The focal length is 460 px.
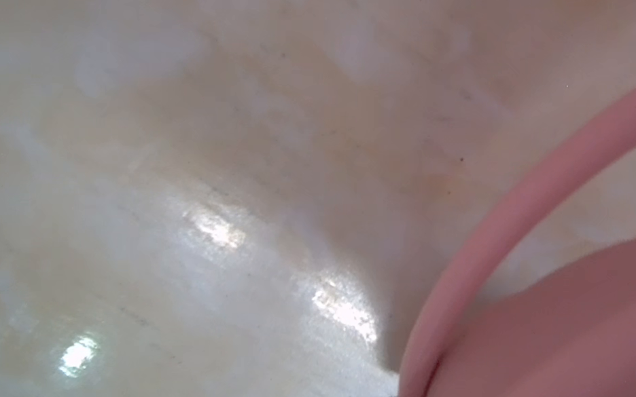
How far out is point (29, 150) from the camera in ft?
0.316

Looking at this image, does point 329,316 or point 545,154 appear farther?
point 329,316

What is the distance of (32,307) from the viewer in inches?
4.47

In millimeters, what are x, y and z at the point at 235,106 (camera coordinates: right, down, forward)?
(-14, -16, 85)

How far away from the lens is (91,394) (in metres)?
0.123

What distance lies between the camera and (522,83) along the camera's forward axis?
0.243 feet

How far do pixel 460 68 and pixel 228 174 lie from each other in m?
0.047

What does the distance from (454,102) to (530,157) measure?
0.70 inches

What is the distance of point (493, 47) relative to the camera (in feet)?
0.237

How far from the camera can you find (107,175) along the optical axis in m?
0.096

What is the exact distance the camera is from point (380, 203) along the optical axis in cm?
8.9

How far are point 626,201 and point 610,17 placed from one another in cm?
3.4

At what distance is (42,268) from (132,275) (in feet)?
0.060

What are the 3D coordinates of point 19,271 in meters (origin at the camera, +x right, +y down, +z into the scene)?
(-0.060, 0.014, 0.110)

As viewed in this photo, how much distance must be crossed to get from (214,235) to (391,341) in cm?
4.4

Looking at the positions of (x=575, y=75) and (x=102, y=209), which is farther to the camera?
(x=102, y=209)

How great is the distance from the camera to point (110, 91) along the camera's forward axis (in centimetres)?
8.8

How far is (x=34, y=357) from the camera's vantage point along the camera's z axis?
12.0 cm

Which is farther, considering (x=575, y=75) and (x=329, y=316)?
(x=329, y=316)

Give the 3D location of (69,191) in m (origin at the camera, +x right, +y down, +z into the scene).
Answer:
(-0.046, -0.002, 0.099)
